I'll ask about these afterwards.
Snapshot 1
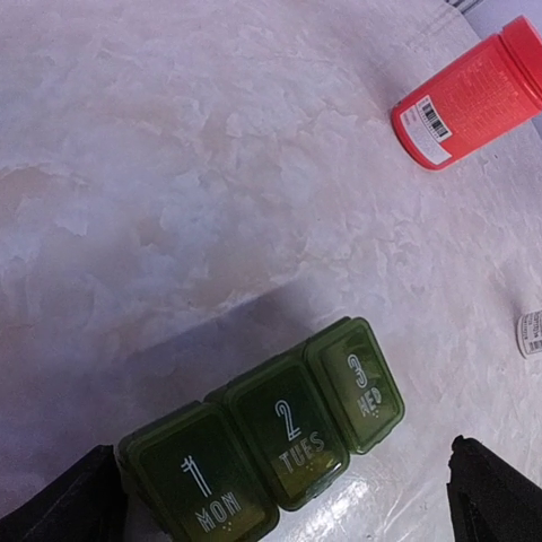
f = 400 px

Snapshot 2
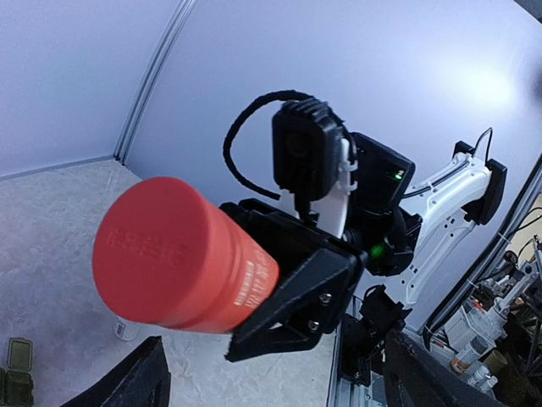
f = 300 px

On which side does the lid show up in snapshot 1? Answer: Right.
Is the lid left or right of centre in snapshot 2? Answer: Left.
